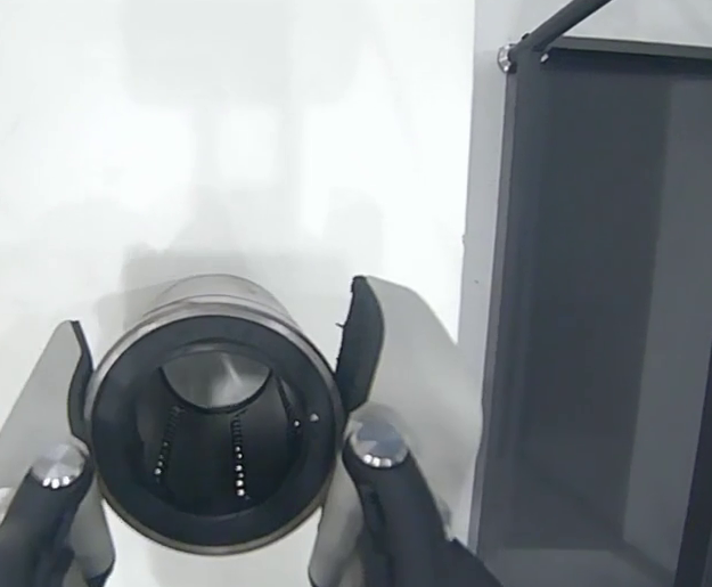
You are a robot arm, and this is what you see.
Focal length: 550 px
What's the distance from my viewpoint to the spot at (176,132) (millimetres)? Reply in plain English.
The estimated depth of the spot at (176,132) from the camera is 159 millimeters.

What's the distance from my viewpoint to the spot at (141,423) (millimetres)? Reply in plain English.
The estimated depth of the spot at (141,423) from the camera is 100 millimeters.

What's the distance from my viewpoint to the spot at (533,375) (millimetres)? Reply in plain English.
The estimated depth of the spot at (533,375) from the camera is 859 millimeters.

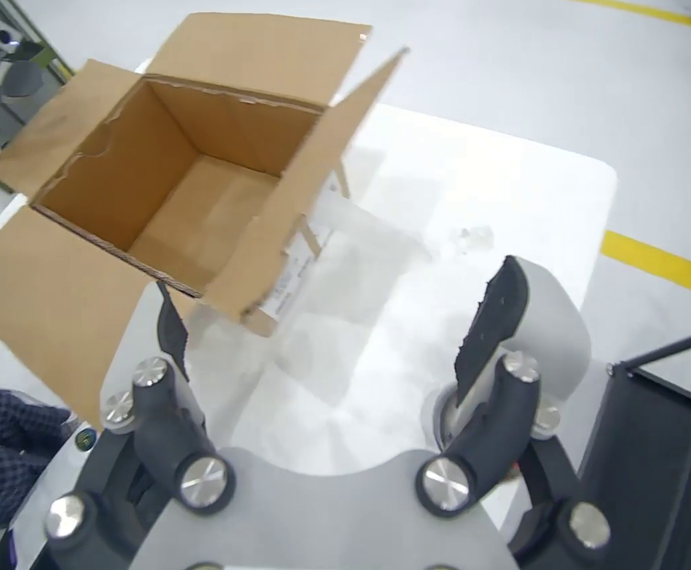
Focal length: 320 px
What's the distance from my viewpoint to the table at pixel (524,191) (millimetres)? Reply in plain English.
The estimated depth of the table at pixel (524,191) from the camera is 432 millimeters.

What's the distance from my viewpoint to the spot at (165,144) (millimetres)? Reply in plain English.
The estimated depth of the spot at (165,144) from the camera is 480 millimeters.

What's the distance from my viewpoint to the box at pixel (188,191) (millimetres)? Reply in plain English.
The estimated depth of the box at pixel (188,191) from the camera is 522 millimeters.

